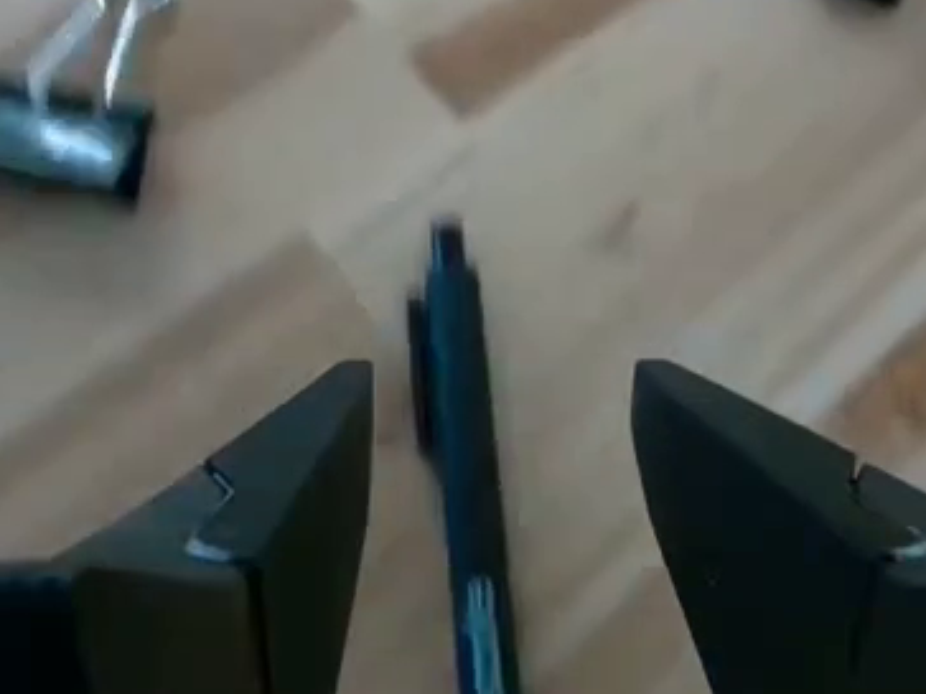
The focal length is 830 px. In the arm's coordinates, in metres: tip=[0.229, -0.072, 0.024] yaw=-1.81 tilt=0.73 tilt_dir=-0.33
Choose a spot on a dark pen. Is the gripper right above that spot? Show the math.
Dark pen: pixel (451, 441)
Going straight down, the gripper lands at: (477, 454)
Error right in the picture ≈ -0.006 m
Error up in the picture ≈ 0.003 m
Picture right, in the arm's axes = (cos(yaw), sin(yaw)) = (cos(-1.81), sin(-1.81)) = (-0.237, -0.972)
Picture up, in the arm's axes = (-sin(yaw), cos(yaw)) = (0.972, -0.237)
Move = error right × picture right + error up × picture up = -0.006 × (-0.237, -0.972) + 0.003 × (0.972, -0.237) = (0.004, 0.005) m
Goal = tip + move = (0.229, -0.072) + (0.004, 0.005) = (0.233, -0.067) m
Distance to move = √(0.004² + 0.005²) = 0.006 m
Lined up (within 0.02 m)? 0.006 < 0.02, so yes
